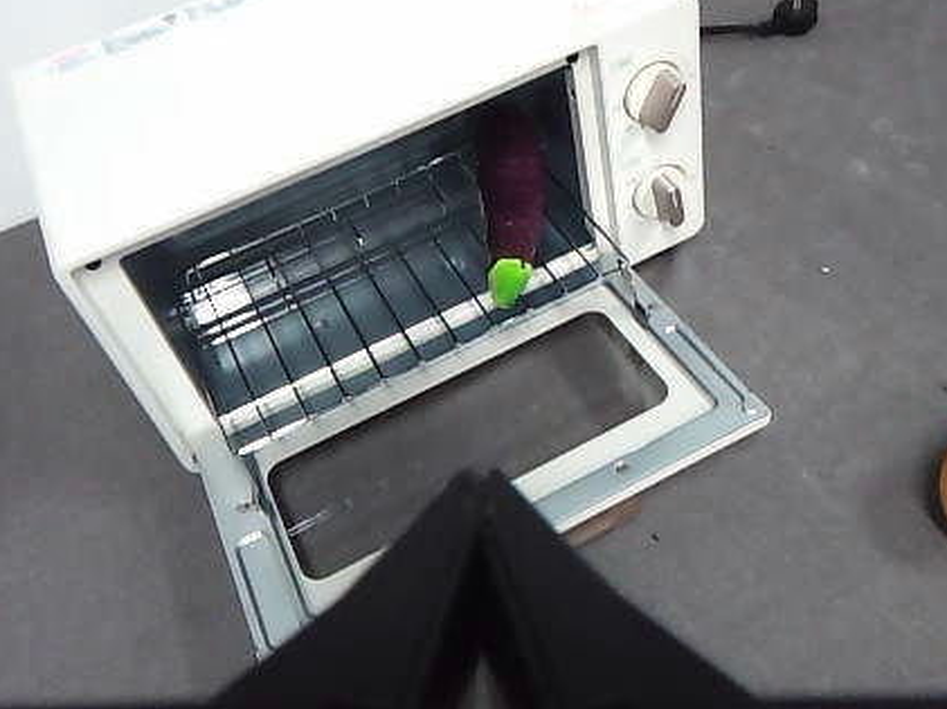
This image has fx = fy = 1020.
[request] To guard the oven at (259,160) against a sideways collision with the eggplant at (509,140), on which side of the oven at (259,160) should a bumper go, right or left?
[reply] right
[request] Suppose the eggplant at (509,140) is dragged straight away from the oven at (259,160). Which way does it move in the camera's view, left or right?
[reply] right
